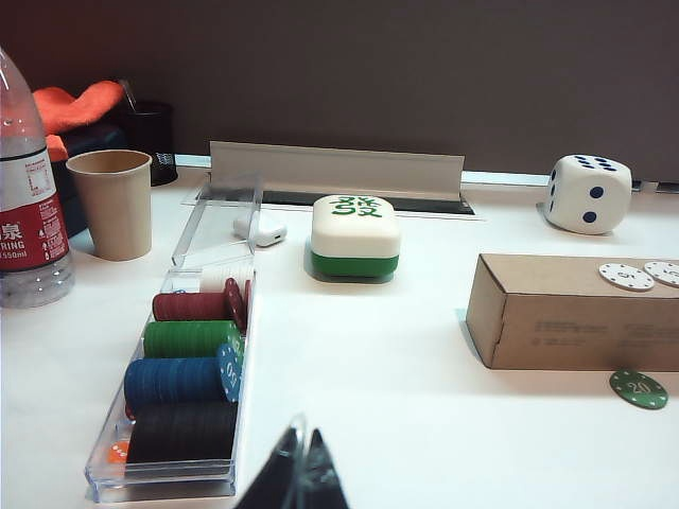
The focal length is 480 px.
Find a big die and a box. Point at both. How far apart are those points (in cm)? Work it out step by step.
Big die: pixel (590, 186), depth: about 58.3 cm
Box: pixel (541, 312), depth: about 34.7 cm
Gap in the image plane: about 19.7 cm
Depth gap = 58.3 - 34.7 = 23.6 cm
Straight-line distance = sqrt(gap in the image plane^2 + depth gap^2) = sqrt(19.7^2 + 23.6^2) = 30.7 cm
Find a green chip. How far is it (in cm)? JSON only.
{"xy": [632, 386], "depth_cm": 35.7}
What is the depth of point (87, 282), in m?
0.439
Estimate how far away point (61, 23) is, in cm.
63.7
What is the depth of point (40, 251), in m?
0.383
